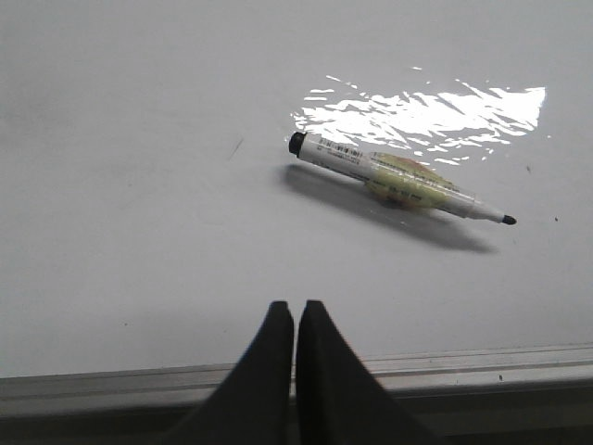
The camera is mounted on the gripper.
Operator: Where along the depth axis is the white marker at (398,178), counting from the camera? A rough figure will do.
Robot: 25 cm
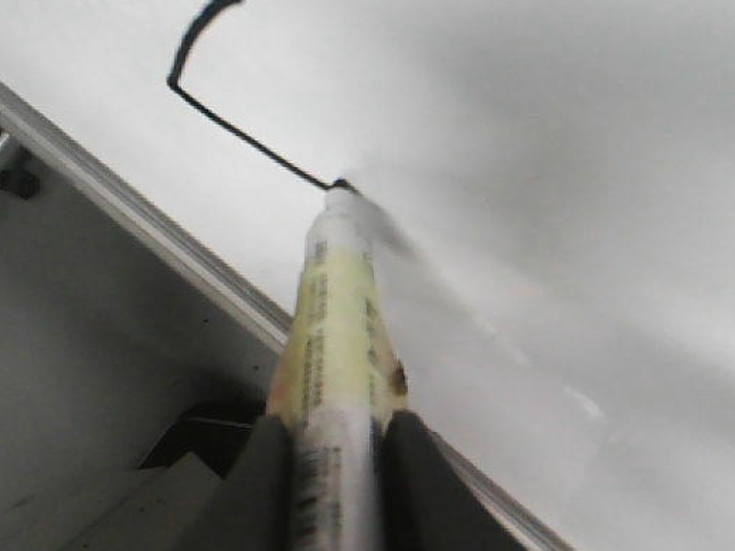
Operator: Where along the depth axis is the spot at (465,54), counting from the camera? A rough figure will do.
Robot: 14 cm
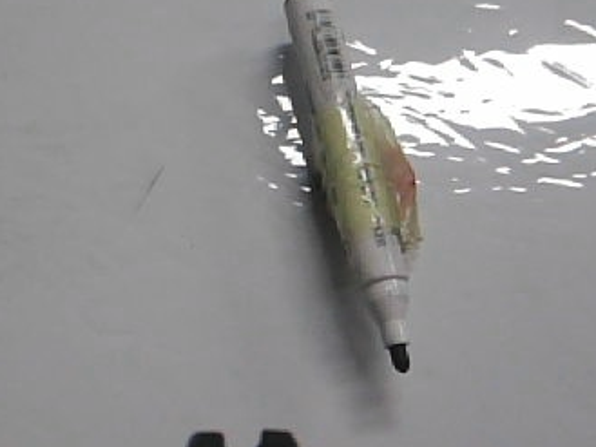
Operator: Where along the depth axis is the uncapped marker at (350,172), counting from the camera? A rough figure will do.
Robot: 26 cm
